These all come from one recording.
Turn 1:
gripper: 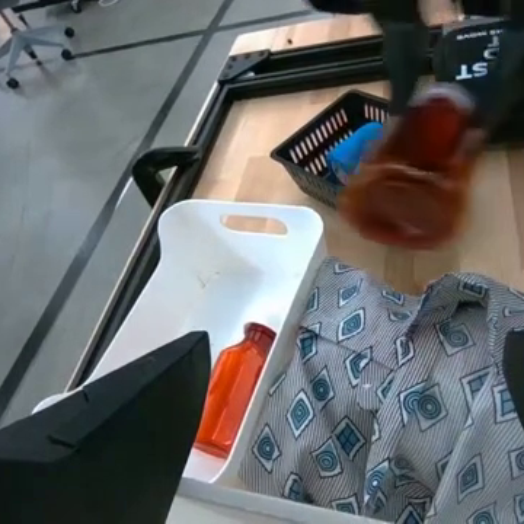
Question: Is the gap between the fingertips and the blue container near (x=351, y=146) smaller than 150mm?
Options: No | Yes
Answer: No

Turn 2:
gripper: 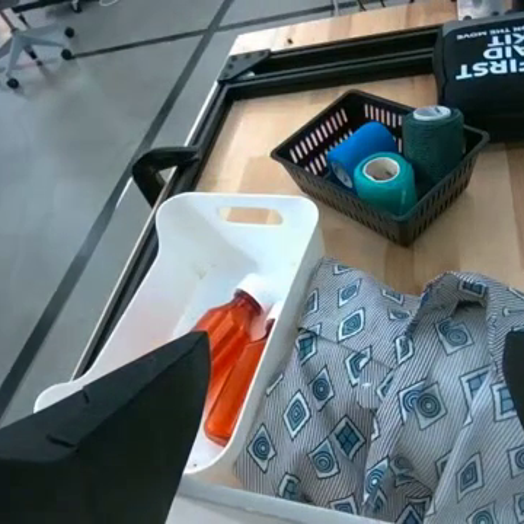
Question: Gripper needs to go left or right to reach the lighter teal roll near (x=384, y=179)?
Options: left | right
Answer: right

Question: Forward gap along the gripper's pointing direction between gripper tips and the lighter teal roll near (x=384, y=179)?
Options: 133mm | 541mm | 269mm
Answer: 269mm

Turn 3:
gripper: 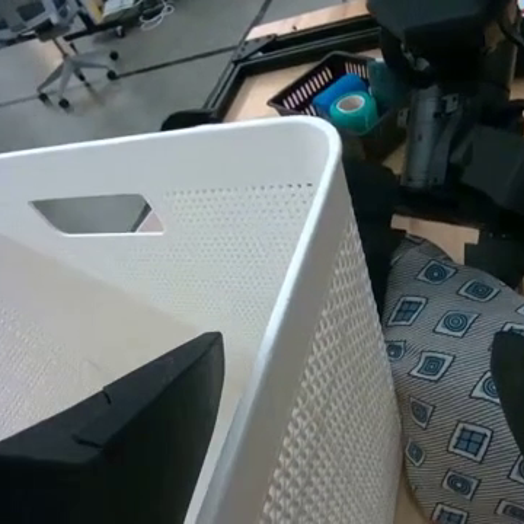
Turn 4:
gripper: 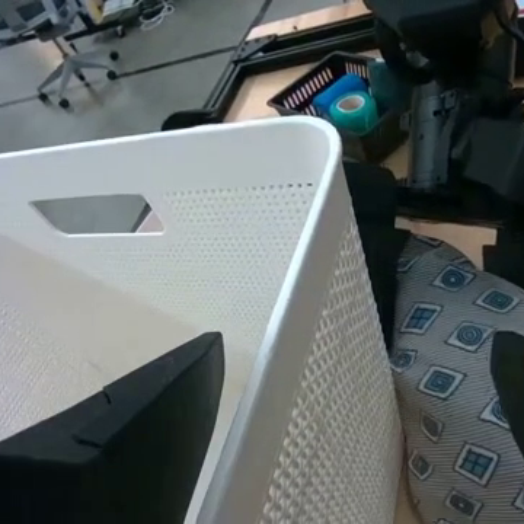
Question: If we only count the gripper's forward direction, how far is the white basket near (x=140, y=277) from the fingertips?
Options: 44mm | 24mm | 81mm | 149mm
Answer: 149mm

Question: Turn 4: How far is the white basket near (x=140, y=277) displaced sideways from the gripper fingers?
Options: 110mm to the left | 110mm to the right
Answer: 110mm to the left

